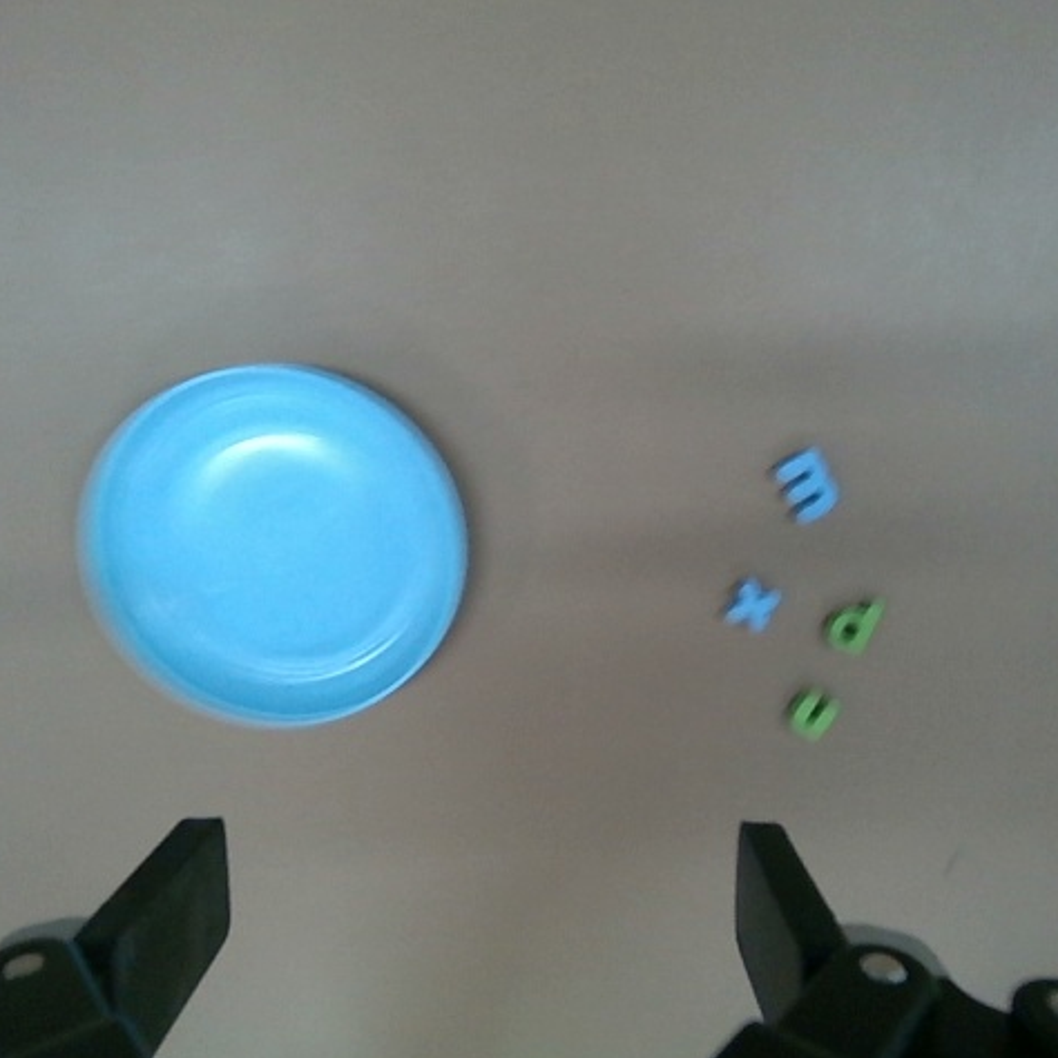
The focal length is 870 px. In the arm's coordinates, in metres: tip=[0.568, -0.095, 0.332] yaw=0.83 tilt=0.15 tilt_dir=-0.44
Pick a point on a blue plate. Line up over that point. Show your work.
Blue plate: at (275, 545)
Going straight down, the gripper lands at: (490, 518)
Error right in the image ≈ -0.121 m
Error up in the image ≈ -0.010 m
Image right, in the arm's axes = (cos(yaw), sin(yaw)) = (cos(0.83), sin(0.83)) = (0.675, 0.738)
Image up, in the arm's axes = (-sin(yaw), cos(yaw)) = (-0.738, 0.675)
Move = error right · image right + error up · image up = -0.121 · (0.675, 0.738) + (-0.010) · (-0.738, 0.675) = (-0.074, -0.096) m
Target = tip + move = (0.568, -0.095) + (-0.074, -0.096) = (0.494, -0.191) m
Length of the move = √((-0.074)² + (-0.096)²) = 0.121 m
Lined up before moving (within 0.02 m)? 0.121 ≥ 0.02, so no
